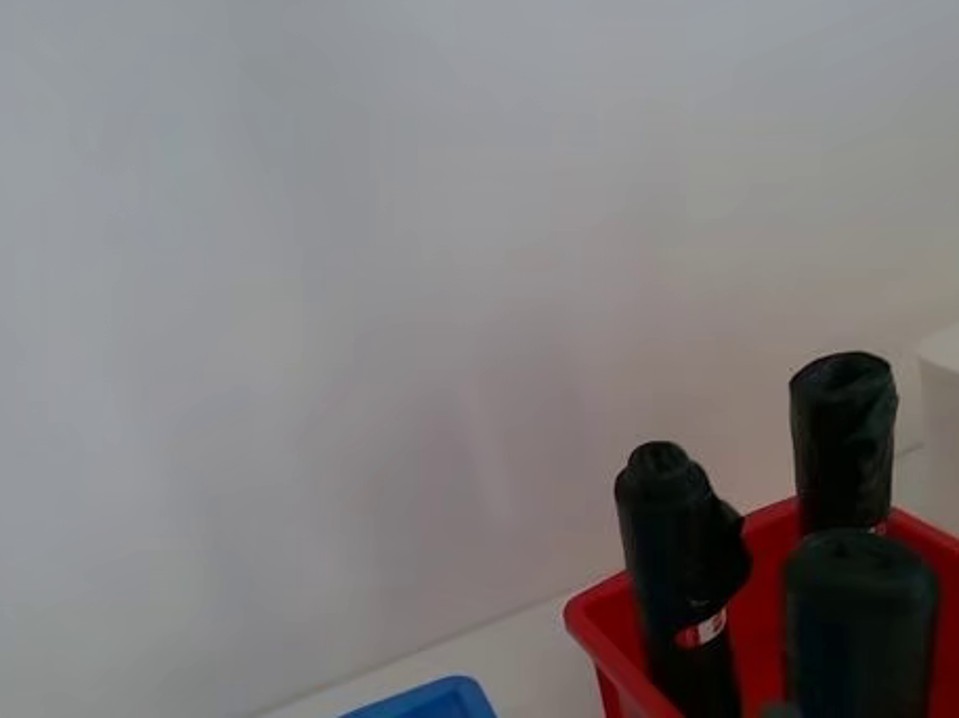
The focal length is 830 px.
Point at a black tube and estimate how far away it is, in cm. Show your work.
Pixel: (689, 561)
Opposite edges: (640, 613), (735, 592)
Apparent span = sqrt((735 - 640)**2 + (613 - 592)**2) = 97 px
Actual span ~ 3.8 cm
Depth = focal length * actual span / apparent span = 830 * 3.8 / 97 = 32.5 cm
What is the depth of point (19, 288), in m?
0.346
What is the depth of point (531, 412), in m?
0.466
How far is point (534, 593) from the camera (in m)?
0.510
